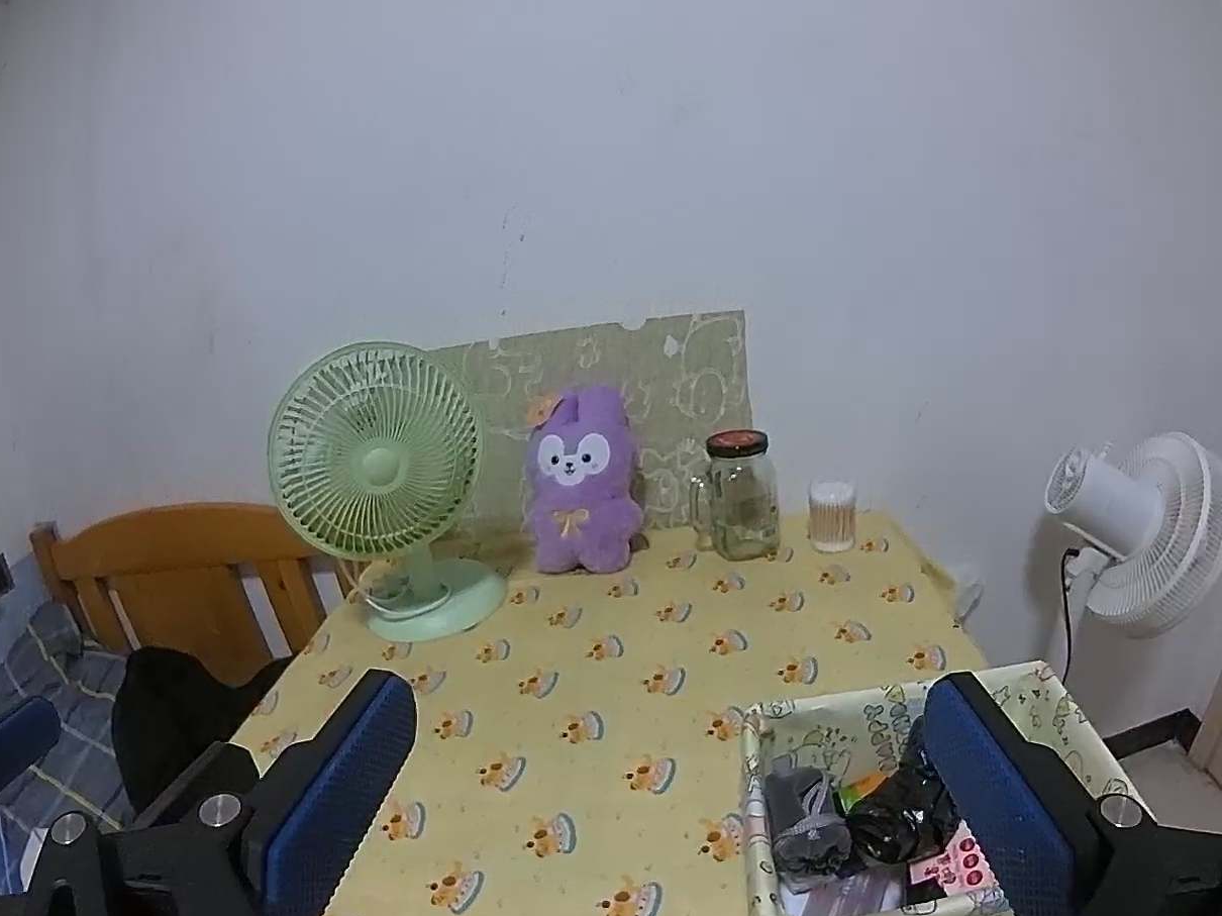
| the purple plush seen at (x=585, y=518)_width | 12.2 cm |
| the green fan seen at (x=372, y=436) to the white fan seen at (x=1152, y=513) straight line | 90.7 cm |
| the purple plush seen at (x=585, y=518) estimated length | 22.1 cm |
